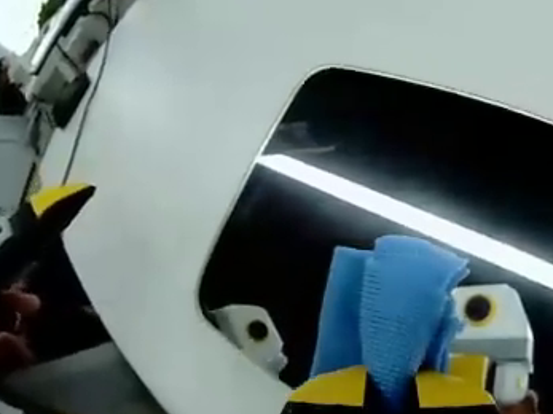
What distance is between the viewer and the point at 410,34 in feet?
0.560

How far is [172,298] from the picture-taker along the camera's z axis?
8.23 inches

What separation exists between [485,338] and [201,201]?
0.179 m

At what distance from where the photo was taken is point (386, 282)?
10.2cm

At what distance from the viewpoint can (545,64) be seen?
0.121 meters

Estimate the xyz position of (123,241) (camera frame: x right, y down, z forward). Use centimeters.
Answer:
(-13.1, 2.6, 26.1)

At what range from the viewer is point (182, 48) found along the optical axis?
313 mm

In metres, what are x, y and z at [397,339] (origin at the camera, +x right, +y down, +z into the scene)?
(0.036, 0.042, 0.093)

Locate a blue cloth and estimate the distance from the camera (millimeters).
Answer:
[386,303], 99 millimeters

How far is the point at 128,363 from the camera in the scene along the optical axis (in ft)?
0.735

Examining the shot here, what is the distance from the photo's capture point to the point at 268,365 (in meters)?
0.153

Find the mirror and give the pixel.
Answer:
(513,188)

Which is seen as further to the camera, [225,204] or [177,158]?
[177,158]

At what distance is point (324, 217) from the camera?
0.158 meters

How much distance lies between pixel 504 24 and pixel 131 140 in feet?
1.041

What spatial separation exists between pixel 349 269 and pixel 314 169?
64 millimetres

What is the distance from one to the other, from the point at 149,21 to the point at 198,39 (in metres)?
0.201

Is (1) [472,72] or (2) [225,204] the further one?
(2) [225,204]

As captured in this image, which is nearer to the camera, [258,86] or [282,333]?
[282,333]
